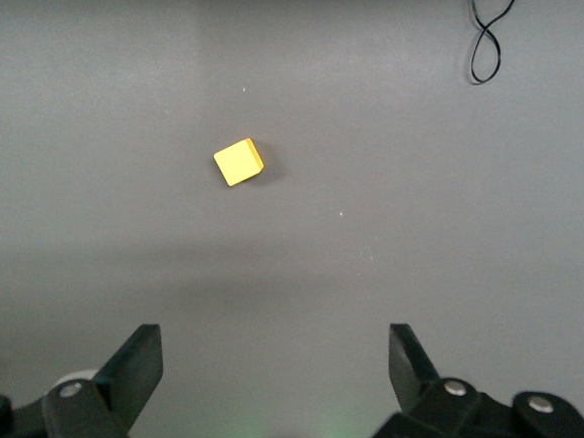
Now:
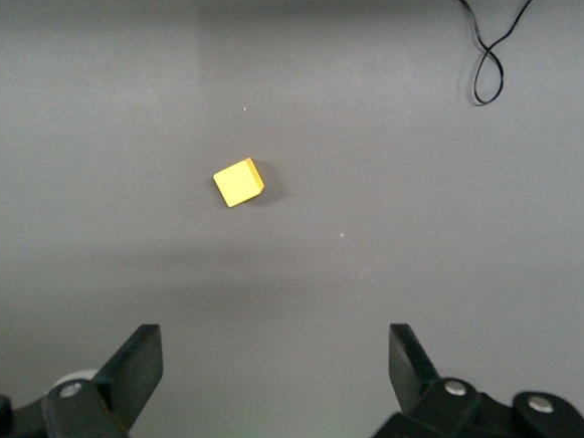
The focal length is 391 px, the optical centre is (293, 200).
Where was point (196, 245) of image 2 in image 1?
[197, 225]
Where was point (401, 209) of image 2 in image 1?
[399, 188]
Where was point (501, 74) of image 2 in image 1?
[498, 53]
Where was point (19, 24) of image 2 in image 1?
[19, 6]
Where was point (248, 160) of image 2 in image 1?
[248, 140]
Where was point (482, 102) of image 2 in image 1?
[480, 81]
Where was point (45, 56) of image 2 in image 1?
[46, 38]
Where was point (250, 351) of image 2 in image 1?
[252, 329]
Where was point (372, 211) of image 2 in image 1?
[370, 190]
